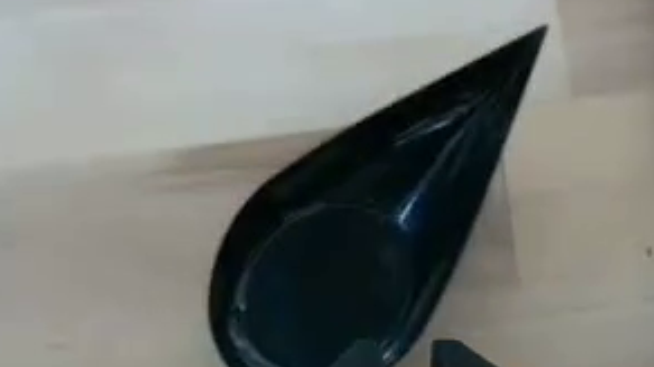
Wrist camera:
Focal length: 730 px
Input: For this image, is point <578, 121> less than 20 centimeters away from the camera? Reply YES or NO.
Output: YES
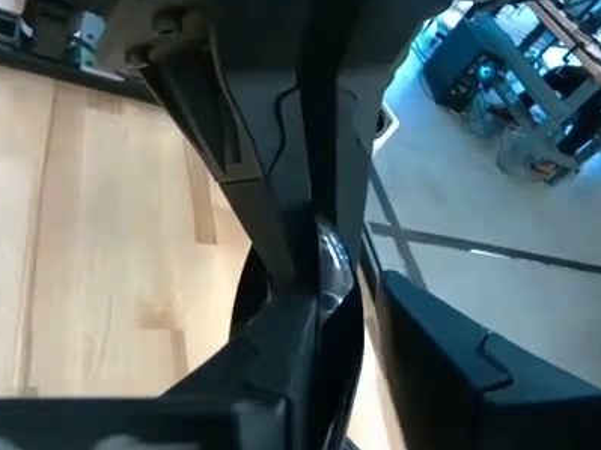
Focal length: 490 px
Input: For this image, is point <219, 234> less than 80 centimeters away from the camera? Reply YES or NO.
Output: YES
